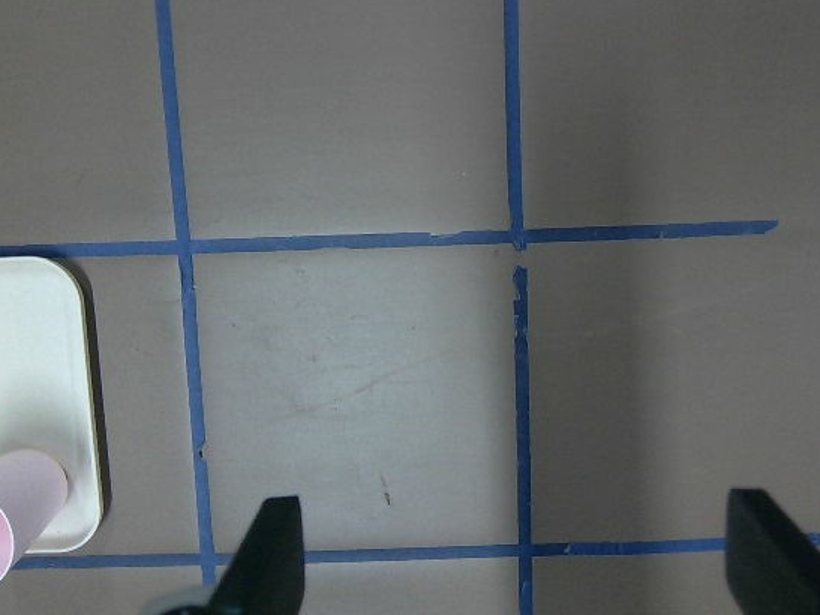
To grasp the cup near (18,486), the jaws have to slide left.
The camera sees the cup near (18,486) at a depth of 18 inches.
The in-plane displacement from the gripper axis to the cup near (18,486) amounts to 12 inches left and 5 inches down.
